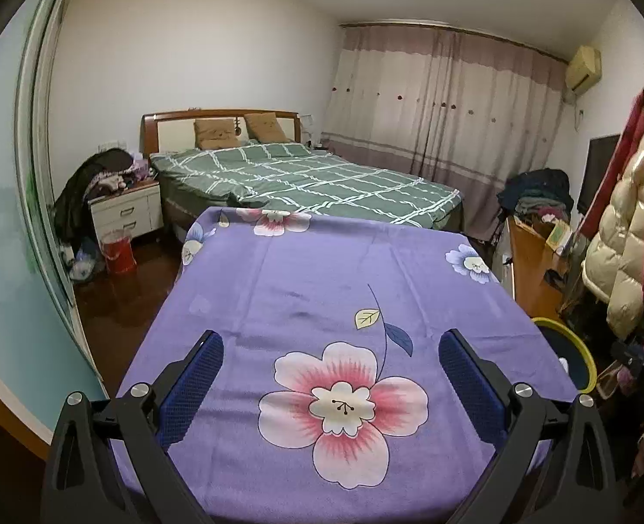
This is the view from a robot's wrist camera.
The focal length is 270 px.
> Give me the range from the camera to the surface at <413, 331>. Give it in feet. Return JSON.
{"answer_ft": 1.1}
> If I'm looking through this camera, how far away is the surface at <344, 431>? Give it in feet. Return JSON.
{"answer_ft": 0.7}
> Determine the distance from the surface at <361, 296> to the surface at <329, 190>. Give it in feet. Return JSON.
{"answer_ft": 4.0}
